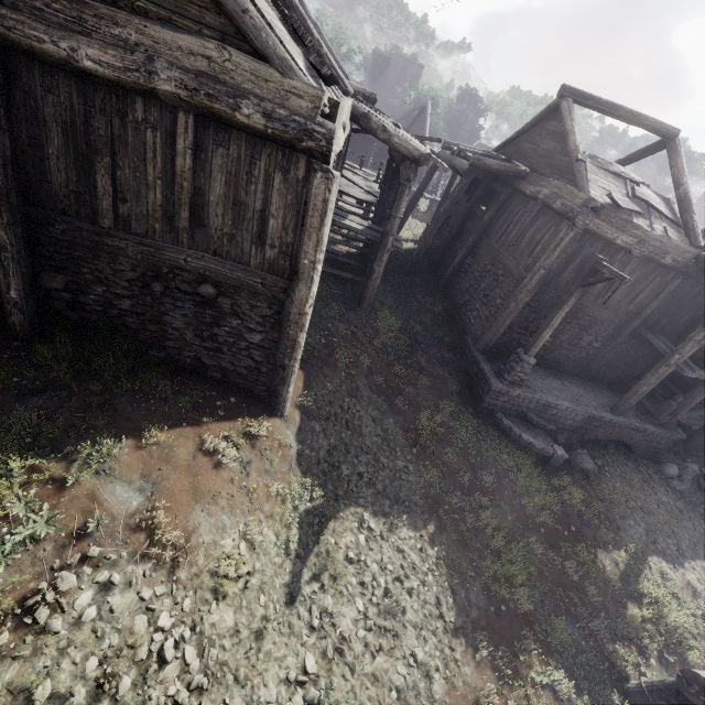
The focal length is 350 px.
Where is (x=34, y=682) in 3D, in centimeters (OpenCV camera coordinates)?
(-318, 330, 353)

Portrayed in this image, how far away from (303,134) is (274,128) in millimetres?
412

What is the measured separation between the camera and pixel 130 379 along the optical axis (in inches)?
264

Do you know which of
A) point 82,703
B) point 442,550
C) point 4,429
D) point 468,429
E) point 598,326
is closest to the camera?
point 82,703

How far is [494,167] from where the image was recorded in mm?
14406

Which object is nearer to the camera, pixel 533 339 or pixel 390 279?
pixel 533 339

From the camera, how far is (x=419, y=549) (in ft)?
27.6

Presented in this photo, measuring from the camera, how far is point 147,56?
468 centimetres

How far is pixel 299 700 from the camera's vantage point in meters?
5.64

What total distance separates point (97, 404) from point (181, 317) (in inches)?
80.3

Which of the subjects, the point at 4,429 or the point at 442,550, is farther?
the point at 442,550

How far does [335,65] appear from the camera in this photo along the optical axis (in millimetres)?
8375

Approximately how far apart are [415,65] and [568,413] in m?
50.0

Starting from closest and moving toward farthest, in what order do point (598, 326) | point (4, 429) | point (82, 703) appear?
point (82, 703)
point (4, 429)
point (598, 326)

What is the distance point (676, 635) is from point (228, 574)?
451 inches

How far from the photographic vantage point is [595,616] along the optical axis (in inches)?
352

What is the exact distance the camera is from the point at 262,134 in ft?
16.9

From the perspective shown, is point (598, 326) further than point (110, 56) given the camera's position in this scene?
Yes

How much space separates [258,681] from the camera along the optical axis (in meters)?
5.43

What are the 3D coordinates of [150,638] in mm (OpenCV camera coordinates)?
(-2529, 3576, 4410)

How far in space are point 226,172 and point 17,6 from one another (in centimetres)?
301

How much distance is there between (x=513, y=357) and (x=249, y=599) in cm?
1046

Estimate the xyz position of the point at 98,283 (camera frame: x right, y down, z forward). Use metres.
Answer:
(-4.62, -1.25, 6.41)
